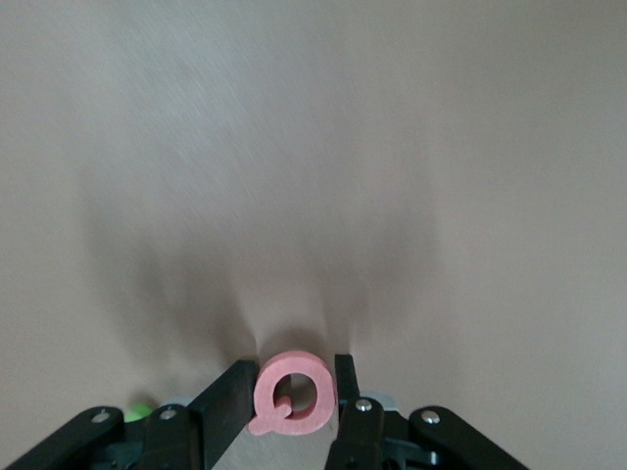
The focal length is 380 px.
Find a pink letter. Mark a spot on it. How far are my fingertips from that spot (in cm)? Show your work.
Where the fingertips would meet: pixel (290, 374), depth ≈ 16.4 cm
Pink letter: pixel (277, 416), depth ≈ 14.5 cm
Forward = object depth - fingertip depth = 14.5 - 16.4 = -1.9 cm
Right of the fingertips ≈ -0.4 cm
Down from the fingertips ≈ 1.0 cm
Distance = √(forward² + right² + down²) = √((-1.9)² + (-0.4)² + 1.0²) = 2.2 cm
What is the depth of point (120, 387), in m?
0.15
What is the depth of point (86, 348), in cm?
15.1
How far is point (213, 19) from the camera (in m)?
0.15
